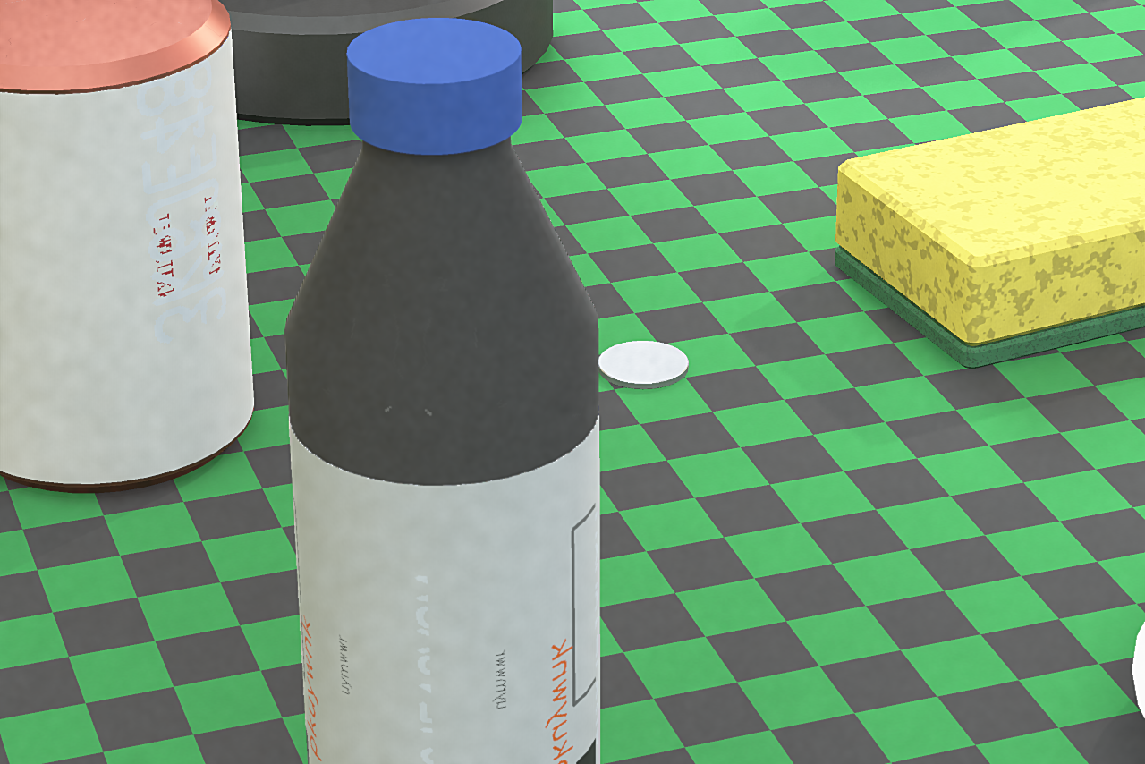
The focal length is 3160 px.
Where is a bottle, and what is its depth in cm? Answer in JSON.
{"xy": [445, 430], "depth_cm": 54.7}
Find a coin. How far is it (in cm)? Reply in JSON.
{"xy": [643, 365], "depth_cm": 80.9}
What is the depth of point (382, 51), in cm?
54.4
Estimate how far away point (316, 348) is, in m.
0.553
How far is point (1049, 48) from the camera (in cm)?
100.1
